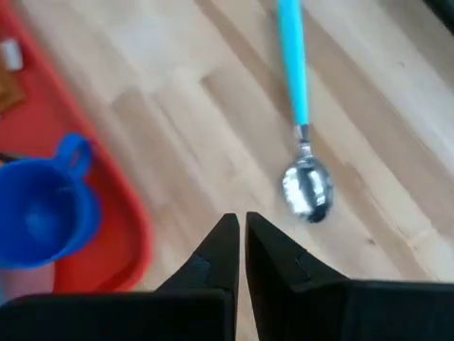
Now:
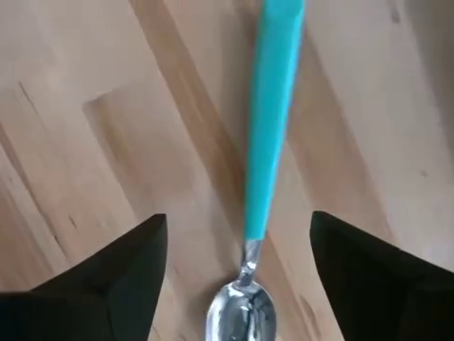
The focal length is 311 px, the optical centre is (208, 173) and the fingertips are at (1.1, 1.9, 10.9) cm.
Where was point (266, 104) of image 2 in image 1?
[290, 49]
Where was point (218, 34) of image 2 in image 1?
[257, 24]
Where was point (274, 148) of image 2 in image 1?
[298, 63]
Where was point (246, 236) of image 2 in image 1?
[296, 122]
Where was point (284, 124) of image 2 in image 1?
[301, 51]
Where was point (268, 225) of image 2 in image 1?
[311, 116]
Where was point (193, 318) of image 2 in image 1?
[279, 190]
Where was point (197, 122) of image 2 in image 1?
[257, 72]
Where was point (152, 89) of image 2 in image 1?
[230, 62]
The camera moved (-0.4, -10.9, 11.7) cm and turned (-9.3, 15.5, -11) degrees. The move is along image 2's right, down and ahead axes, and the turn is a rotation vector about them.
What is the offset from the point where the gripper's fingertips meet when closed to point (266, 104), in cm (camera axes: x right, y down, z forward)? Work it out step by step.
Same point in image 1: (290, 49)
Lens distortion: small
With the camera's turn undone = (290, 49) rotated by (9.3, -15.5, 11) degrees = (235, 4)
Parallax in y = 4 - 104 = -100 px
Pixels from centre = 4 - 173 = -169 px
Depth = (focal length * move down - pixels from centre * move ahead) / parallax = (311 * (-10.9) - (-169) * 11.7) / (-100) = (-3389.9 - (-1977.3)) / (-100) = -1412.6 / (-100) = 14.1 cm
Right of the camera = (x - centre x) * depth / focal length = (266 - 208) * 14.1 / 311 = 2.6 cm
Down from the camera = (y - centre y) * depth / focal length = (104 - 173) * 14.1 / 311 = -3.1 cm
Offset = (right, down, depth) - fingertips = (2.6, -3.1, 14.1) - (1.1, 1.9, 10.9) = (1.5, -5.0, 3.2) cm
Would the fingertips close on that exact spot? no
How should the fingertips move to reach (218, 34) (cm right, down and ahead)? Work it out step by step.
Same point in image 1: (257, 24)
Lens distortion: small
With the camera's turn undone = (257, 24) rotated by (9.3, -15.5, 11) degrees = (208, -35)
Parallax in y = -35 - 34 = -69 px
Pixels from centre = -35 - 173 = -208 px
Depth = (focal length * move down - pixels from centre * move ahead) / parallax = (311 * (-10.9) - (-208) * 11.7) / (-69) = (-3389.9 - (-2433.6)) / (-69) = -956.3 / (-69) = 13.9 cm
Right of the camera = (x - centre x) * depth / focal length = (218 - 208) * 13.9 / 311 = 0.4 cm
Down from the camera = (y - centre y) * depth / focal length = (34 - 173) * 13.9 / 311 = -6.2 cm
Offset = (right, down, depth) - fingertips = (0.4, -6.2, 13.9) - (1.1, 1.9, 10.9) = (-0.7, -8.1, 3.0) cm
Would the fingertips close on that exact spot? no
